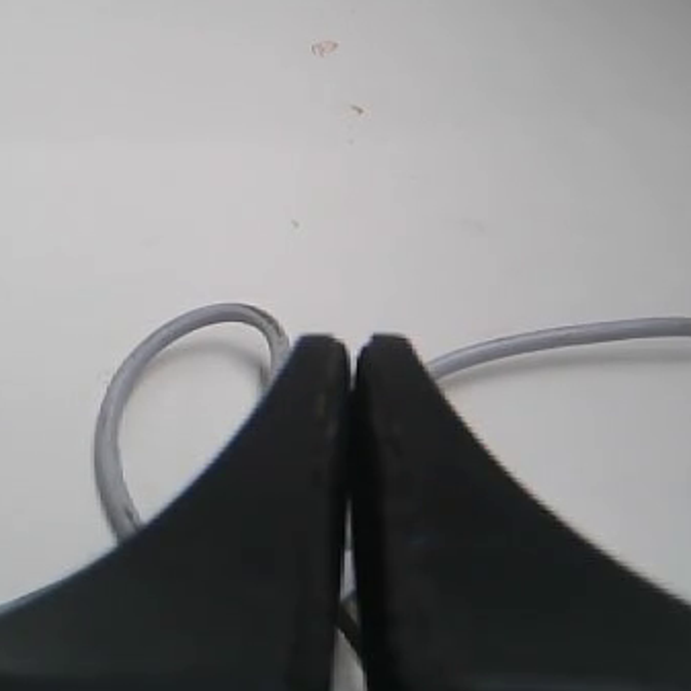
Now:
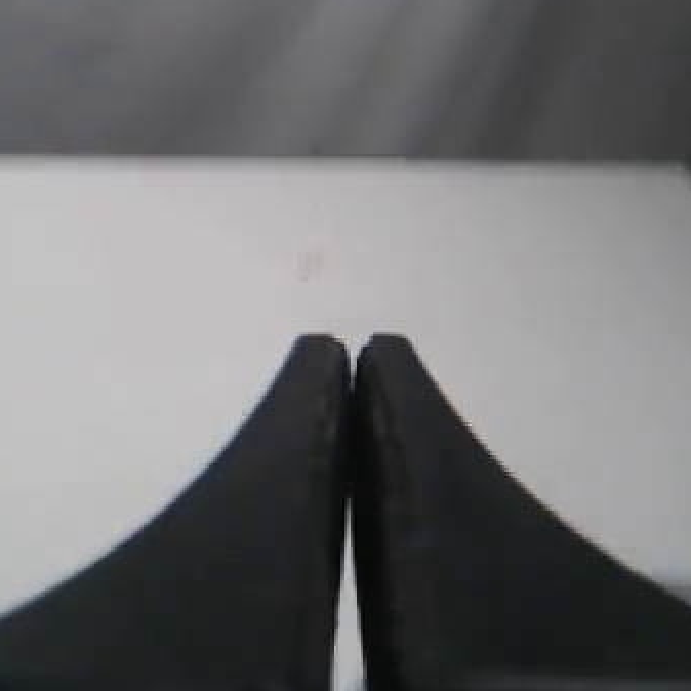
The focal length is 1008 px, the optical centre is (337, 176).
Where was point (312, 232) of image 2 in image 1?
[328, 24]
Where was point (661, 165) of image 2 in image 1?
out of view
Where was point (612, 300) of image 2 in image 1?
[640, 82]
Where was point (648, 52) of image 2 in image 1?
out of view
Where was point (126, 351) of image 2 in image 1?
[141, 142]
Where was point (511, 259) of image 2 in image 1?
[535, 45]
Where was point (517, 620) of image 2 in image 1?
on the gripper
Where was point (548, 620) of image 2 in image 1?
on the gripper
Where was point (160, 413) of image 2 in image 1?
[180, 199]
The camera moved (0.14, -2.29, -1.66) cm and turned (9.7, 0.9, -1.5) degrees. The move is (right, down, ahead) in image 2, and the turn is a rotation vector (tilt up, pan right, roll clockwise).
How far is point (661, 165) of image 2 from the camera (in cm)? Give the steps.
Same point in image 1: out of view, so can't triangulate
Depth by eye ≈ 102.4 cm
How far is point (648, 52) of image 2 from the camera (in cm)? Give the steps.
Same point in image 1: out of view, so can't triangulate
Depth by eye ≈ 98.1 cm
